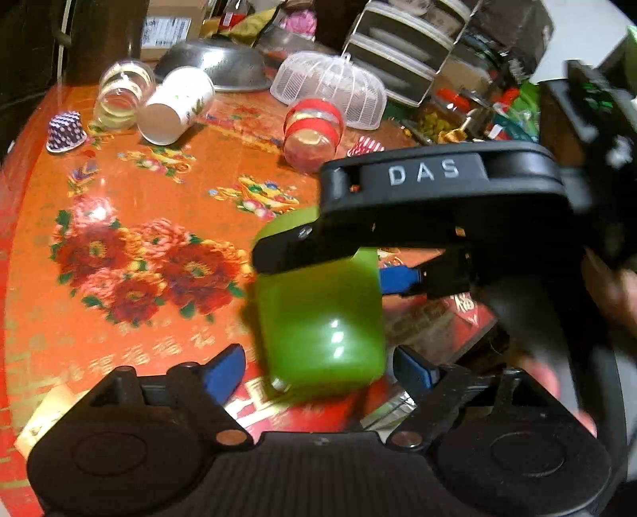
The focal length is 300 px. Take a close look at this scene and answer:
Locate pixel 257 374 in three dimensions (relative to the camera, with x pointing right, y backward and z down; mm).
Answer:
(-34, -161, 53)

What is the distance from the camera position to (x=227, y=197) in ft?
0.80

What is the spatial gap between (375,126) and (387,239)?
0.48 meters

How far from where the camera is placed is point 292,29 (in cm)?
53.5

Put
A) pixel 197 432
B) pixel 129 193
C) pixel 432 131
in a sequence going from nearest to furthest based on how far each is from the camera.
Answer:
1. pixel 197 432
2. pixel 129 193
3. pixel 432 131

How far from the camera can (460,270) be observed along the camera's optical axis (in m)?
0.15

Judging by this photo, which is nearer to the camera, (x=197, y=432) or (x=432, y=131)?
(x=197, y=432)

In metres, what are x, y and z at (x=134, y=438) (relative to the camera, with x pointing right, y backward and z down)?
(-0.041, -0.051, 0.035)

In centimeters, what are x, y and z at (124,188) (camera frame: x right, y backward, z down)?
(-16.4, -20.5, -7.9)

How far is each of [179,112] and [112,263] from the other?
0.526ft

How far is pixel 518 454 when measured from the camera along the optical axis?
4.5 cm

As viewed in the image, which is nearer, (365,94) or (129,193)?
(129,193)

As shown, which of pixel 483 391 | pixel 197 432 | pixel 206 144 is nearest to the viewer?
pixel 197 432

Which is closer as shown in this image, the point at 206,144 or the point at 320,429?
the point at 320,429

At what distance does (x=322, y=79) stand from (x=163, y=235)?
37.6 centimetres

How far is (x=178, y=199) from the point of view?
0.22 meters

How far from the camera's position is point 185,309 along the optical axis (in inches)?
6.62

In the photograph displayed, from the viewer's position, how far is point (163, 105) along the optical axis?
21.5 centimetres

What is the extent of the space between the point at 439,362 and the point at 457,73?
40.72 inches

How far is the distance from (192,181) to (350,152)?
22.3 centimetres

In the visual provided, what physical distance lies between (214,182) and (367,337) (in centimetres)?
20.1

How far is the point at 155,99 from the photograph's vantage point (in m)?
0.21

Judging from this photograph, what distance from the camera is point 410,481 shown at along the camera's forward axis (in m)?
0.04
